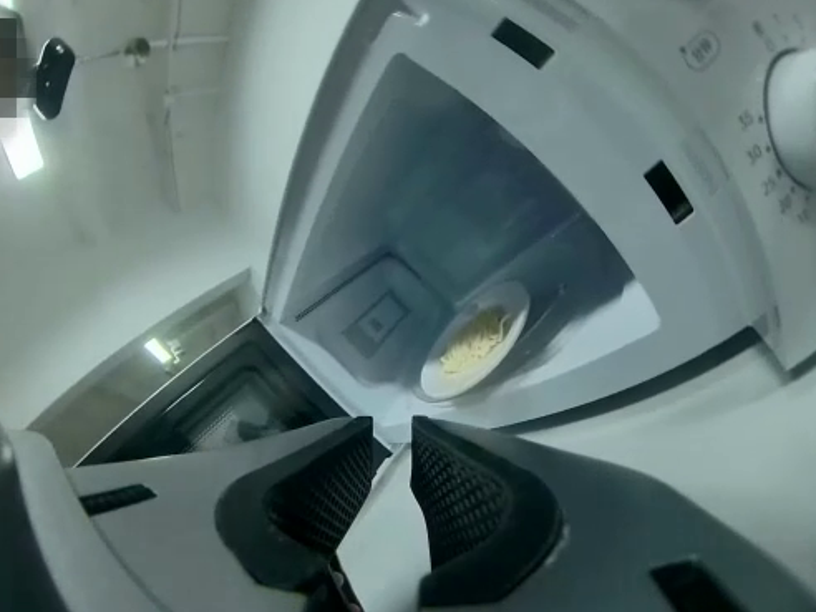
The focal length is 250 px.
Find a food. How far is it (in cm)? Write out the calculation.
Pixel: (475, 342)
Endpoints: (444, 373), (503, 314)
Apparent span = √((503 − 444)² + (373 − 314)²) = 83 px
Actual span ≈ 7.0 cm
Depth = focal length × actual span ÷ apparent span = 250 × 7.0 ÷ 83 = 21.1 cm
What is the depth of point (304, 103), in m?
1.190
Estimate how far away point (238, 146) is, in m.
1.699
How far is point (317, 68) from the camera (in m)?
1.021
